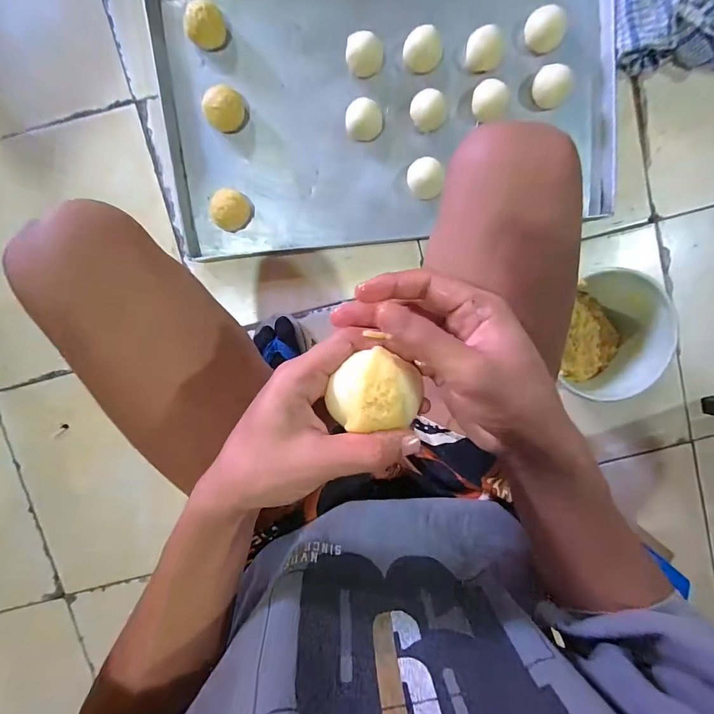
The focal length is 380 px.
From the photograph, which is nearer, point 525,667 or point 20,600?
point 525,667

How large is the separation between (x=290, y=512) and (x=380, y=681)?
6.98 inches

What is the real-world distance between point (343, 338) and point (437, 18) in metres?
0.68

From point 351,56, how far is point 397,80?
82 millimetres

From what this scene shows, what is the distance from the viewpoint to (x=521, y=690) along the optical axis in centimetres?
21.1

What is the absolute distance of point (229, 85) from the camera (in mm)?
605

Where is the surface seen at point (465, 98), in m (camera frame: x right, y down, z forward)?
(0.183, -0.434, 0.633)

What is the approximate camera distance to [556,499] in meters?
0.23

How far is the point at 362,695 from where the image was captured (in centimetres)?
21.0

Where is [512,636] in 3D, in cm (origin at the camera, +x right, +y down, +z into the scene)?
(10.1, 18.1, 24.4)

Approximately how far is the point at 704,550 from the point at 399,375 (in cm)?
89.0

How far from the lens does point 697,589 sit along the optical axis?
720 mm

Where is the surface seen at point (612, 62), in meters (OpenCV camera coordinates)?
(0.405, -0.467, 0.597)

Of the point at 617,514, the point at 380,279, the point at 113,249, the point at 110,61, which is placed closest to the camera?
the point at 380,279

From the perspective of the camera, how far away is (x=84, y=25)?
674 mm

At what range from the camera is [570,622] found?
0.840 ft

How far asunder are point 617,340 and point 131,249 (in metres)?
0.73

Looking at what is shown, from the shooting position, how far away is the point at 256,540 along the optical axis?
0.37m

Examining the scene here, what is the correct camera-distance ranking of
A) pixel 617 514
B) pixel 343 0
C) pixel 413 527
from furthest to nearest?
pixel 343 0 → pixel 413 527 → pixel 617 514

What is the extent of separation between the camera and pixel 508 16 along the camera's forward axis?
23.88 inches

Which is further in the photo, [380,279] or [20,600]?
[20,600]

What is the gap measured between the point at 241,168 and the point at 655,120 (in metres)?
0.71

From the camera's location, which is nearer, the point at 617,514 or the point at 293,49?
the point at 617,514
